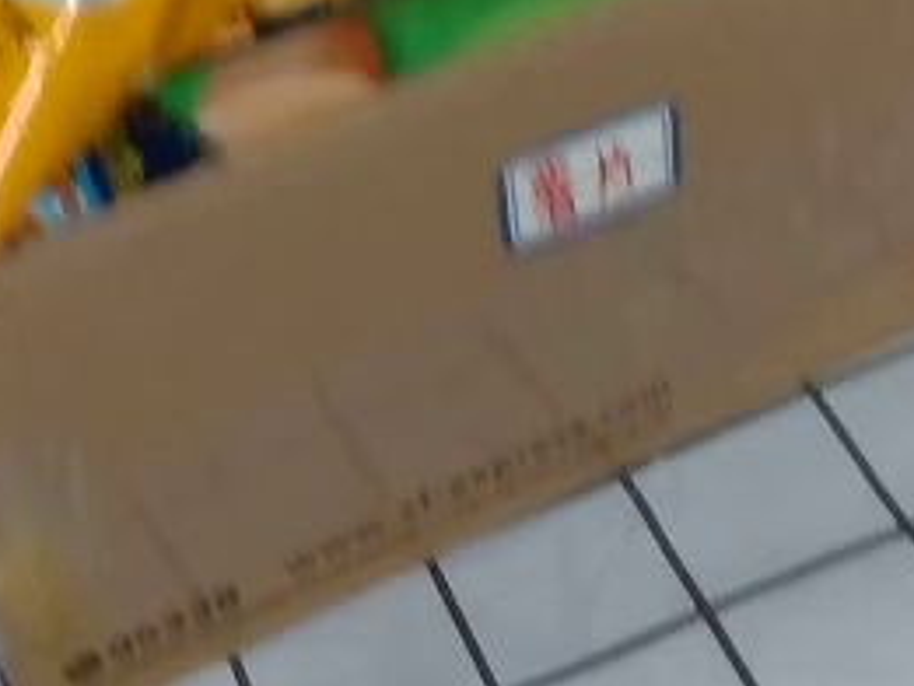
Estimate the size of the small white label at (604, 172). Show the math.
Real size ≈ 3.8 cm
Opposite edges: (503, 214), (682, 142)
Size in pixels = √((682 - 503)² + (214 - 142)²) = 193 px
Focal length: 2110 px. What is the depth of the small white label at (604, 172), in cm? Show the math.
Distance from the camera = focal length × real size / size in pixels = 2110 × 3.8 / 193 = 41.5 cm
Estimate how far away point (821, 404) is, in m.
0.494
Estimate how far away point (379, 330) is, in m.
0.409
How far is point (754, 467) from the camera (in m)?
0.487
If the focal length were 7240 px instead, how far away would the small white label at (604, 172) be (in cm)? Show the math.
Distance from the camera = focal length × real size / size in pixels = 7240 × 3.8 / 193 = 142.5 cm
